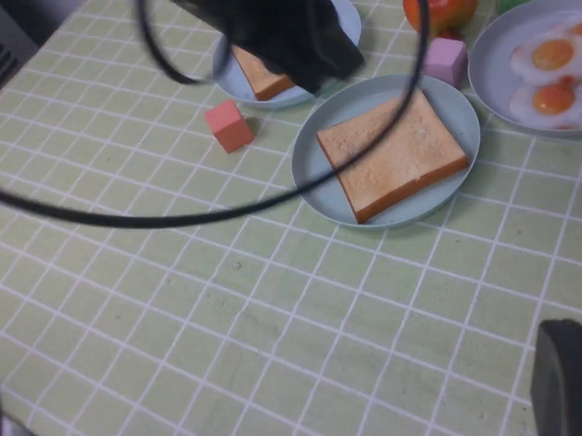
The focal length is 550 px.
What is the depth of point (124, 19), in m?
0.815
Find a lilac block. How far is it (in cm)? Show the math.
Location: (445, 58)
Opposite edges: (440, 79), (453, 40)
Apparent size = √((453 - 440)² + (79 - 40)²) = 41 px
True size ≈ 4.2 cm
Distance from the camera = focal length × true size / apparent size = 550 × 4.2 / 41 = 56.3 cm
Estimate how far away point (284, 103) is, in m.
0.617
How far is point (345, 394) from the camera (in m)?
0.436
